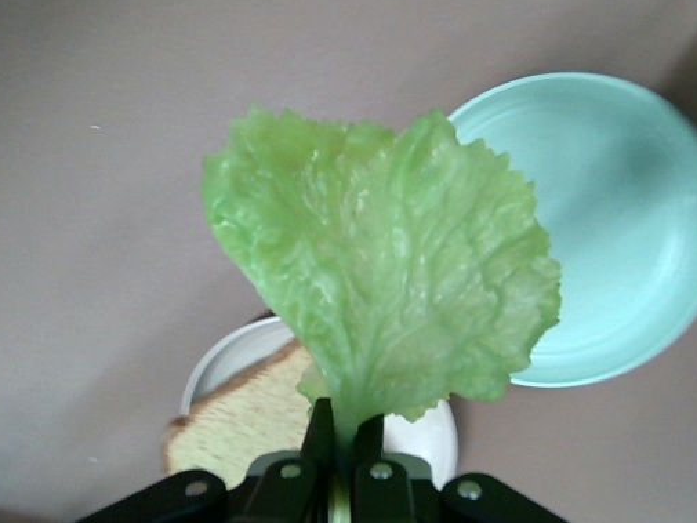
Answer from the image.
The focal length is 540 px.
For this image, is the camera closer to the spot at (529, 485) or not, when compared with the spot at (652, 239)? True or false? False
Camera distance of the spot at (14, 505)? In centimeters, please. 48.9 centimeters
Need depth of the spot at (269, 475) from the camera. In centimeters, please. 12.0 centimeters
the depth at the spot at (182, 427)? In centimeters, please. 39.3 centimeters
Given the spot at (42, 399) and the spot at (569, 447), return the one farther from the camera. The spot at (42, 399)
